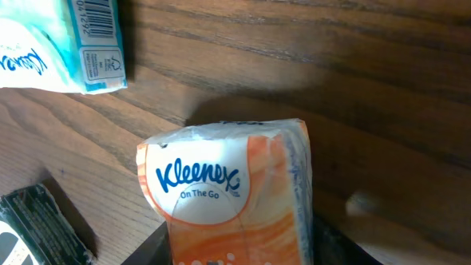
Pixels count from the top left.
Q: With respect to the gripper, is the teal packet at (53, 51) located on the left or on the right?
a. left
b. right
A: a. left
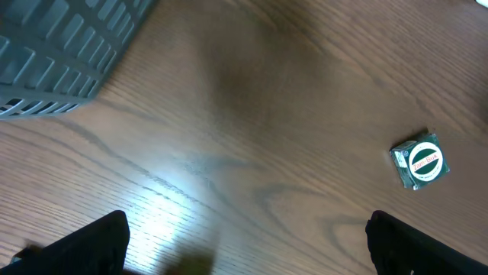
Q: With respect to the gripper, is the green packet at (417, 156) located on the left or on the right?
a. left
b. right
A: b. right
